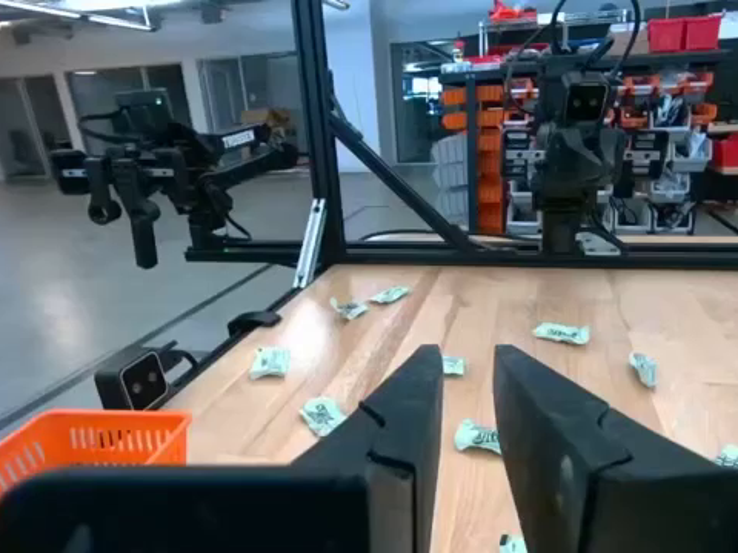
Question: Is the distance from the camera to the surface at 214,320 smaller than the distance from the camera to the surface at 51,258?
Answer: yes

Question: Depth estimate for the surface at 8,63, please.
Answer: 4.83 metres

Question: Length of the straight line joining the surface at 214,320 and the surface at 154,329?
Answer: 0.30 metres

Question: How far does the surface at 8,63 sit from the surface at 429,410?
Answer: 6.08 metres

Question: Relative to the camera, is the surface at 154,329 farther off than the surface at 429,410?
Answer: yes

